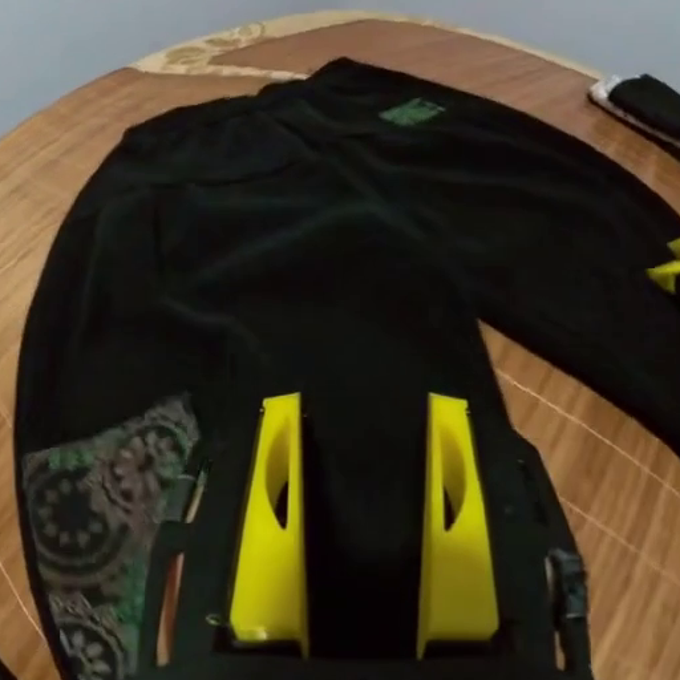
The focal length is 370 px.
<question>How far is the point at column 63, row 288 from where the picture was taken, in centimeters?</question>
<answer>32.0 centimeters</answer>
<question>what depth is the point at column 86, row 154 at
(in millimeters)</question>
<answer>565 millimeters</answer>
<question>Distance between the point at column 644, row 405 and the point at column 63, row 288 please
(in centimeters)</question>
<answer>54.2 centimeters</answer>
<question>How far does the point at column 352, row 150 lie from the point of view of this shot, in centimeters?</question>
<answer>42.5 centimeters</answer>
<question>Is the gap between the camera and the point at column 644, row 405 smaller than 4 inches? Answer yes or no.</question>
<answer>No</answer>
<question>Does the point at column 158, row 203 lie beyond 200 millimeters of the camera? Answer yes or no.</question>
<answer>Yes</answer>
